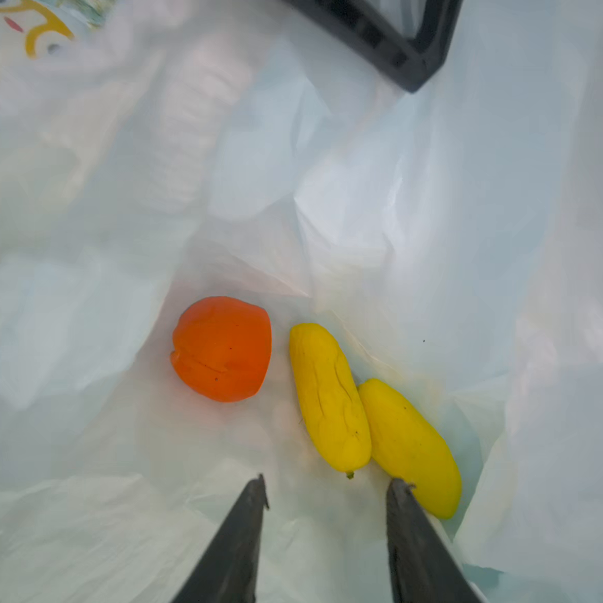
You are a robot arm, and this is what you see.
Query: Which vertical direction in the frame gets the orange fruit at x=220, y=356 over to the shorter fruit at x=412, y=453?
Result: down
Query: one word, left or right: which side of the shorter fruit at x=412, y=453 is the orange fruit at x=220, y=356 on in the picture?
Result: left
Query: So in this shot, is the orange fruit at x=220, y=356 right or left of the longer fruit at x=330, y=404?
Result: left
